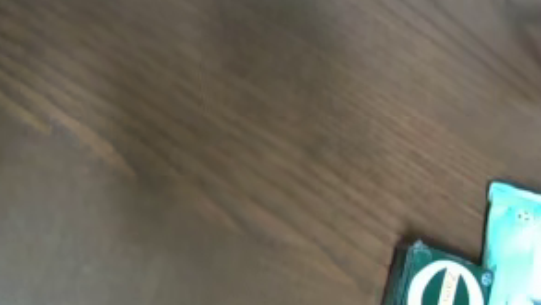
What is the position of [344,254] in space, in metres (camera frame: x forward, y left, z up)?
(0.399, -0.048, -0.068)

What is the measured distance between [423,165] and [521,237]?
81mm

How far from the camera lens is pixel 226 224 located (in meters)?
0.38

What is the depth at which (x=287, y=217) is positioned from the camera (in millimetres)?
392

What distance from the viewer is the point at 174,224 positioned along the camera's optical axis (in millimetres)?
366

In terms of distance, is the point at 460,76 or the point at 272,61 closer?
the point at 272,61

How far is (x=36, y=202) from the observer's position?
34.1cm

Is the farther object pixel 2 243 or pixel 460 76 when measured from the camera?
pixel 460 76

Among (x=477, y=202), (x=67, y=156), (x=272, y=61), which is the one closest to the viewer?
(x=67, y=156)

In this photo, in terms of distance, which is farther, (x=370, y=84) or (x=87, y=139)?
(x=370, y=84)

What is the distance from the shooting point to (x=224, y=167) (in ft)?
1.26

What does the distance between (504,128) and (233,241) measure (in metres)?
0.23

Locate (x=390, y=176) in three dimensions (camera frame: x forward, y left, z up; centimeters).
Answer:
(42.5, -8.1, -1.7)

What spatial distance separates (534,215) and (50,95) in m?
0.34

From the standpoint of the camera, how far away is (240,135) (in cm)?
39.5

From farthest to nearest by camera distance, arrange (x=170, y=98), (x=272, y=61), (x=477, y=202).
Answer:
(x=477, y=202), (x=272, y=61), (x=170, y=98)

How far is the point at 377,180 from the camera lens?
42.1cm

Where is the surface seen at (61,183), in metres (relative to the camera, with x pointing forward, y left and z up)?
(0.349, 0.125, -0.019)

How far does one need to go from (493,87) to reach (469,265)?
5.65 inches

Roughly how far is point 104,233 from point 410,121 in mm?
228

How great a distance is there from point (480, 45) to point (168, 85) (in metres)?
0.24

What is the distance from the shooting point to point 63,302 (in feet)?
1.09

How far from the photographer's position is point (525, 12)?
49.7 cm
